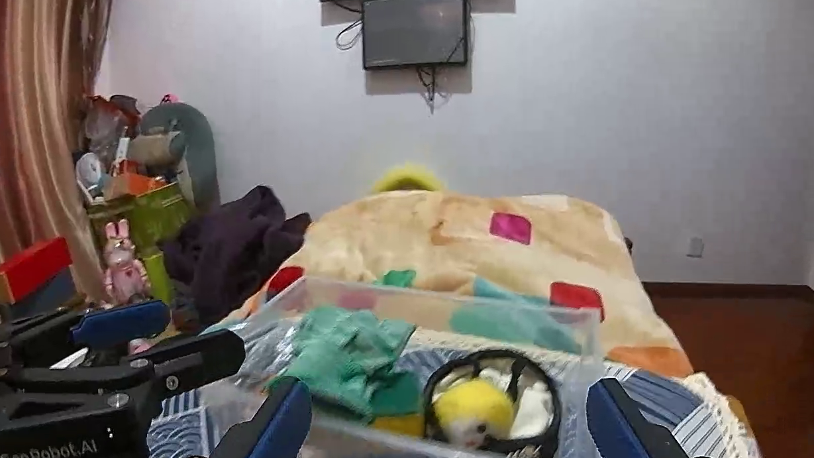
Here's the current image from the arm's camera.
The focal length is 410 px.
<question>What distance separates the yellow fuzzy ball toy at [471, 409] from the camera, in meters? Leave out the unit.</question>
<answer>0.224</answer>
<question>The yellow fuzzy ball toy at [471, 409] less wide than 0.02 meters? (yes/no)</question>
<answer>No.</answer>
